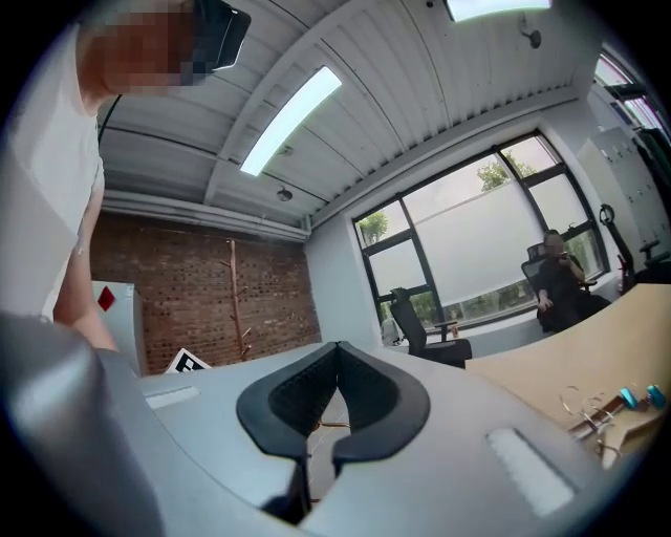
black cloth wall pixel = Not in view
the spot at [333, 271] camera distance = 267 cm
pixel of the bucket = Can't see any bucket
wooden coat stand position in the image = [235, 296]
